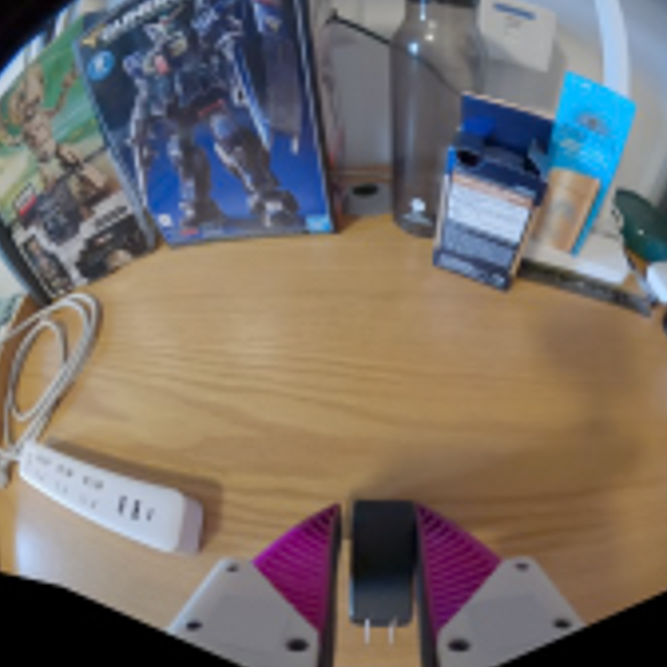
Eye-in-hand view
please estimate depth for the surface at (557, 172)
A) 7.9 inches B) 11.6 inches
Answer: A) 7.9 inches
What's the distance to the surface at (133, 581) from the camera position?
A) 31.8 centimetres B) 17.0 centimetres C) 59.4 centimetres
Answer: B) 17.0 centimetres
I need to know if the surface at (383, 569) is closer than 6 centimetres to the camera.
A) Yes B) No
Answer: B) No
